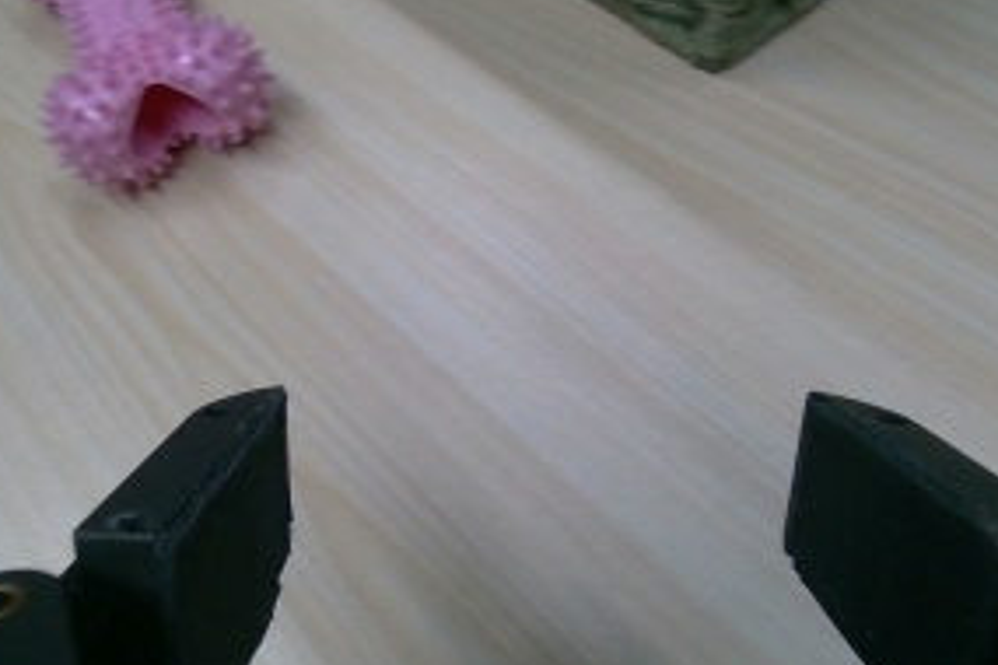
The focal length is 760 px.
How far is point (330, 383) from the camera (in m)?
0.175
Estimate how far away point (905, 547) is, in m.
0.077
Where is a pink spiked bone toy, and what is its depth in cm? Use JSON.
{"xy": [162, 89], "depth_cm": 20.1}
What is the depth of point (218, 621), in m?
0.074
